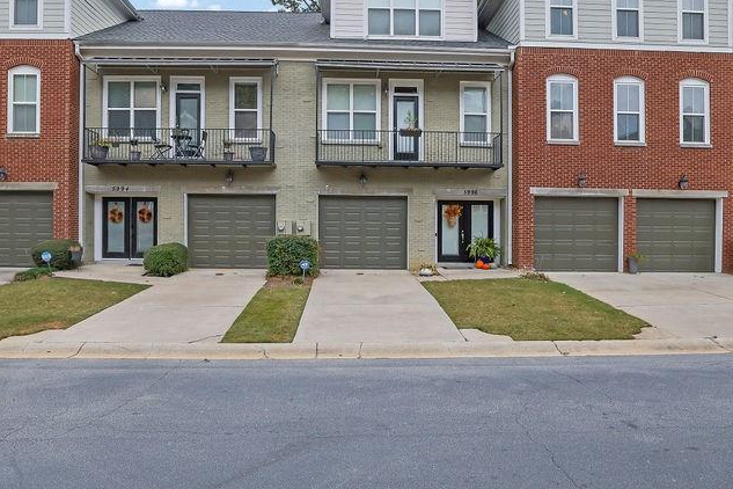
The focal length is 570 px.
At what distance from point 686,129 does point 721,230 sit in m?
3.26

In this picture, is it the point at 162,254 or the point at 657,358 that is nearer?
the point at 657,358

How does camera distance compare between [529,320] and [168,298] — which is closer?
[529,320]

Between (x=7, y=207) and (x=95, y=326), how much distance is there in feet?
33.4

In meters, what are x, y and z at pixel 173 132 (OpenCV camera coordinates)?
(-5.84, -3.37, 17.08)

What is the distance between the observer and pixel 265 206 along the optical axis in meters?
17.8

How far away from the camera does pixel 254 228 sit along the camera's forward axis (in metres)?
17.8

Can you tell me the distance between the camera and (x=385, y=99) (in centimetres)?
1781

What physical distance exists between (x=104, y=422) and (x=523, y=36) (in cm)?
1596

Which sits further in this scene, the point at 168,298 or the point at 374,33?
the point at 374,33

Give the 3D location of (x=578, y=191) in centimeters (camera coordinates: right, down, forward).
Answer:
(638, -159, 1710)

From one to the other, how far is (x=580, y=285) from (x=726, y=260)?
649 cm

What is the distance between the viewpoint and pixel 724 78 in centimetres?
1731

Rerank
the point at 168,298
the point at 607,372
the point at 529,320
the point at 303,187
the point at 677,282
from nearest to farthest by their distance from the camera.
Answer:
the point at 607,372, the point at 529,320, the point at 168,298, the point at 677,282, the point at 303,187

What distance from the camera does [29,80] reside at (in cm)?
1674

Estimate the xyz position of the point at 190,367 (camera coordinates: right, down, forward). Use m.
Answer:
(-2.26, 1.58, 7.25)

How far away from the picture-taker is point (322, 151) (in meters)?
17.7

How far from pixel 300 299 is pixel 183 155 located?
758cm

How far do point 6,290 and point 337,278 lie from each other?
768cm

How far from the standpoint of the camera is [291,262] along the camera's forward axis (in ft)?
46.9

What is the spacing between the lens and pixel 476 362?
24.9 ft

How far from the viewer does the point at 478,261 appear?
1756 centimetres

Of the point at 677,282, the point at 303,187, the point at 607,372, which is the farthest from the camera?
the point at 303,187
